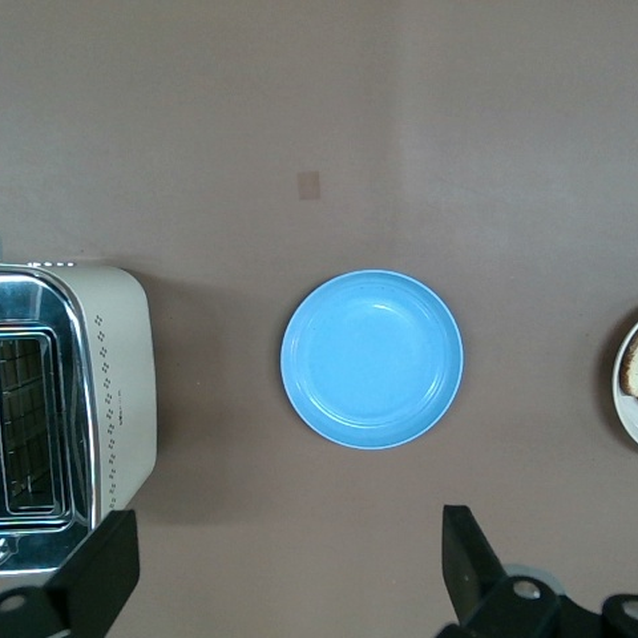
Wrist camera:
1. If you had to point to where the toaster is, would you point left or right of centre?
left
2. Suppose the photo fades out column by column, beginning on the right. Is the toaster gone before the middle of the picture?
no
